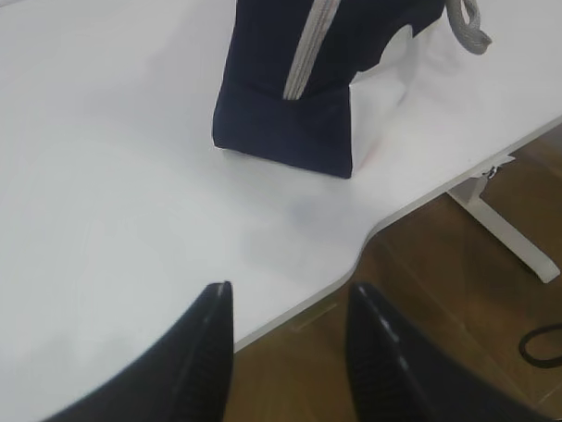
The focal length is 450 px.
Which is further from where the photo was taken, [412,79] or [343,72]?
[412,79]

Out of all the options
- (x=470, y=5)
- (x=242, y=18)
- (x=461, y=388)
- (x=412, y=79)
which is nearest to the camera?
(x=461, y=388)

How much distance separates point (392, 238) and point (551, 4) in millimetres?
671

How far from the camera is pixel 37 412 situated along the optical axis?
0.316m

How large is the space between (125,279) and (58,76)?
0.962ft

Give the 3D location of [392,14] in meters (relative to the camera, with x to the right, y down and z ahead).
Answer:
(0.078, -0.138, 0.317)

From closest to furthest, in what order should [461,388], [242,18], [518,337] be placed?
1. [461,388]
2. [242,18]
3. [518,337]

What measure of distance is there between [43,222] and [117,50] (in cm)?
25.3

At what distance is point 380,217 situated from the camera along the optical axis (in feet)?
1.313

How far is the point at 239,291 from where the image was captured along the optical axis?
364 millimetres

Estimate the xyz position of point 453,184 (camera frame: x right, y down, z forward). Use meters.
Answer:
(0.163, -0.025, 0.431)

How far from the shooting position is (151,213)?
1.340 ft

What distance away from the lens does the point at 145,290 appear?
36.6 centimetres

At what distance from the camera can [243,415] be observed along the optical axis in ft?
3.017

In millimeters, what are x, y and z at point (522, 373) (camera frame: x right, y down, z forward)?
(496, 333, 956)

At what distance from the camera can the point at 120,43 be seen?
0.560 m

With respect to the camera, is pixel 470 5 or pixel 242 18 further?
pixel 470 5

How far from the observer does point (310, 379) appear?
952mm

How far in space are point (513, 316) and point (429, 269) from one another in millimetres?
199

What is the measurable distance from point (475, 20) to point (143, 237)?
0.344m

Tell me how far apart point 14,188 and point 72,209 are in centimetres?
6.7

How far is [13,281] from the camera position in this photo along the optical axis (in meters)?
0.374

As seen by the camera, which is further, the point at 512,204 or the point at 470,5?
the point at 512,204
